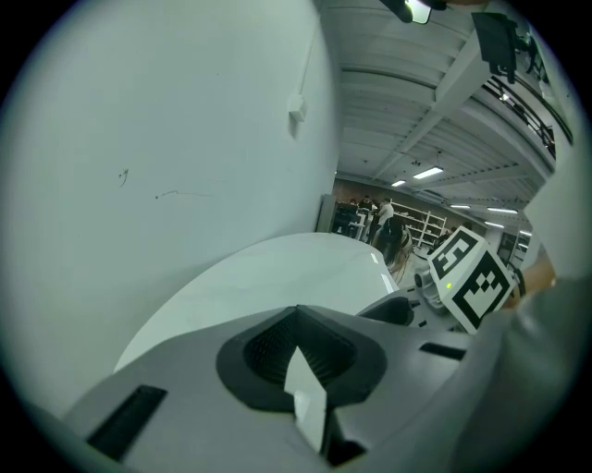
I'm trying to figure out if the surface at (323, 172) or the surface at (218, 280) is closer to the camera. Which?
surface at (218, 280)

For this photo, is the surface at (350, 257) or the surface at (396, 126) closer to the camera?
surface at (350, 257)

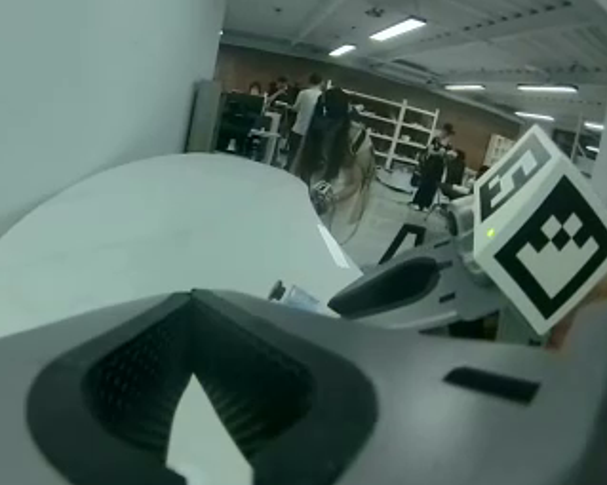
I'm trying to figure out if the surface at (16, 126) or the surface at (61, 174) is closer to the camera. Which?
surface at (16, 126)

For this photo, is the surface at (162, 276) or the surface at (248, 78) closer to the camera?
surface at (162, 276)

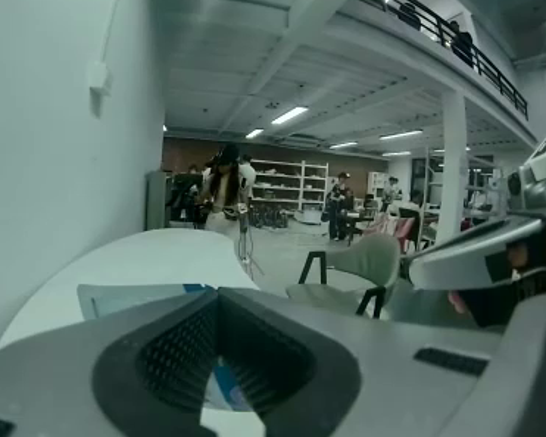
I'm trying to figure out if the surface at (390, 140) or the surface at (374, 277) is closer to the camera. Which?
surface at (374, 277)

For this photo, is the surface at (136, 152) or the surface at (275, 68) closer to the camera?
surface at (136, 152)

